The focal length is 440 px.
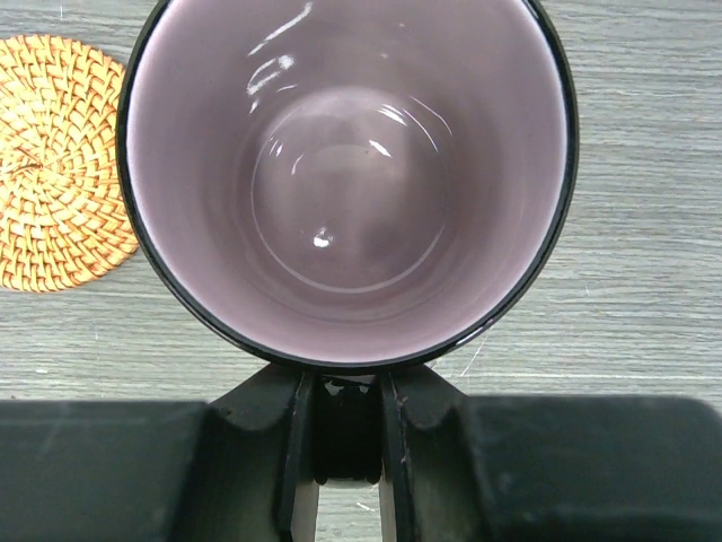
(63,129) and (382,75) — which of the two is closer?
(382,75)

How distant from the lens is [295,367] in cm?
9.0

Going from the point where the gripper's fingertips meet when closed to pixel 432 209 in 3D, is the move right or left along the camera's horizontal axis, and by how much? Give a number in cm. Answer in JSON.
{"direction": "right", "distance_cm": 2.6}

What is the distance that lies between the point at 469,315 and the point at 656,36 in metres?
0.170

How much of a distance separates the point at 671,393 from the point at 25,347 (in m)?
0.268

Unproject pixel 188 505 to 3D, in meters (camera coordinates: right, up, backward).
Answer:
(-0.017, -0.023, -0.044)

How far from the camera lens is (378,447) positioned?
0.325 feet

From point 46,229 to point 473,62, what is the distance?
0.540ft

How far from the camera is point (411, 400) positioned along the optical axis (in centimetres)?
8.2

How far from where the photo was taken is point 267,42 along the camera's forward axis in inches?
4.28

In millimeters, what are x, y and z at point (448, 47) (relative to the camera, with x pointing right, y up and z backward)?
(23, 55, -107)

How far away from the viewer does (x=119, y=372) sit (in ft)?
0.585

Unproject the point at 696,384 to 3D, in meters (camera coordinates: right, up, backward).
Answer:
(0.144, -0.046, -0.185)

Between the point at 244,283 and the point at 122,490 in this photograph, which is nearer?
the point at 122,490

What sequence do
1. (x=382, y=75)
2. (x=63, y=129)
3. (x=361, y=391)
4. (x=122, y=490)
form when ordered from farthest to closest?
(x=63, y=129) > (x=382, y=75) > (x=361, y=391) > (x=122, y=490)

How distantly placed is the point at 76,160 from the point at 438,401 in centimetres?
16.5

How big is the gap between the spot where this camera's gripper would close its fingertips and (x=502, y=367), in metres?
0.074

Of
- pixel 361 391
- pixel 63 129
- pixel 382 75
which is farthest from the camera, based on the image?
pixel 63 129

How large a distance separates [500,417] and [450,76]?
0.099 m

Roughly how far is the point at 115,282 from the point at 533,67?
165 mm

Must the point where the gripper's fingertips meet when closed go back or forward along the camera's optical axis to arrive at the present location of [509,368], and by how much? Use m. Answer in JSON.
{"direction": "forward", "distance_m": 0.033}

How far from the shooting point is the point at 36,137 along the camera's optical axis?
168mm

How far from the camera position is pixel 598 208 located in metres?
0.181

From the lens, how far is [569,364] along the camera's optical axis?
18.3 cm

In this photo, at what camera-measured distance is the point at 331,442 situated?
10.0 cm

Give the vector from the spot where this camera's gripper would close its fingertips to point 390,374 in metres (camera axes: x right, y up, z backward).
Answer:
(0.010, -0.003, 0.053)

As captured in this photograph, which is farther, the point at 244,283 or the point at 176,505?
the point at 244,283
